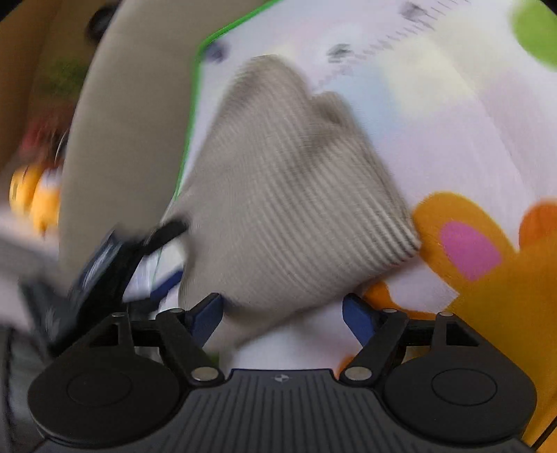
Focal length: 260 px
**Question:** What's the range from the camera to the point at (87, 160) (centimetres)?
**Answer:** around 49.5cm

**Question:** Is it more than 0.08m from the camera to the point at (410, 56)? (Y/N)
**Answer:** Y

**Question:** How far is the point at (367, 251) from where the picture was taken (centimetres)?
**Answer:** around 11.1cm

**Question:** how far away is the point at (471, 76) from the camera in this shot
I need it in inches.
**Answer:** around 4.3in

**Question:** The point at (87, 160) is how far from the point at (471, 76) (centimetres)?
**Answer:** around 73.1cm

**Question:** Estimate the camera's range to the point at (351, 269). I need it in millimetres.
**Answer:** around 119mm

